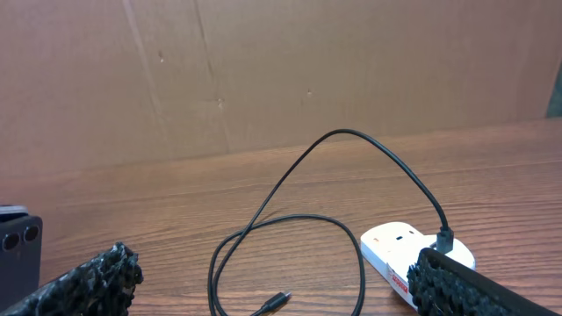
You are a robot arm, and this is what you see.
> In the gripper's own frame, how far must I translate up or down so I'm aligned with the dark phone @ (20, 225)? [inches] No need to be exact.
Down: 3 in.
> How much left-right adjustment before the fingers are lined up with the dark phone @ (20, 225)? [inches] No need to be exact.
Left: 8 in.
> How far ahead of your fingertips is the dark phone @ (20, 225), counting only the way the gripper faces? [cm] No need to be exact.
~11 cm.
